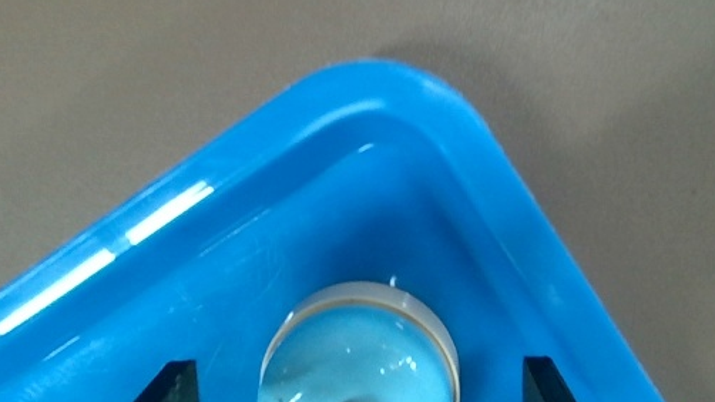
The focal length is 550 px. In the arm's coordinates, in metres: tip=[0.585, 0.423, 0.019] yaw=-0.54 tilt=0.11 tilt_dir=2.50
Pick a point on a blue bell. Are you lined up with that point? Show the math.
Blue bell: at (361, 398)
Where the gripper would land: (359, 368)
Error right in the picture ≈ 0.002 m
Error up in the picture ≈ -0.003 m
Picture right, in the arm's axes = (cos(yaw), sin(yaw)) = (cos(-0.54), sin(-0.54)) = (0.858, -0.514)
Picture up, in the arm's axes = (-sin(yaw), cos(yaw)) = (0.514, 0.858)
Move = error right × picture right + error up × picture up = 0.002 × (0.858, -0.514) + (-0.003) × (0.514, 0.858) = (0.000, -0.004) m
Target = tip + move = (0.585, 0.423) + (0.000, -0.004) = (0.585, 0.419) m
Distance to move = √(0.000² + (-0.004)²) = 0.004 m
Lined up (within 0.02 m)? 0.004 < 0.02, so yes
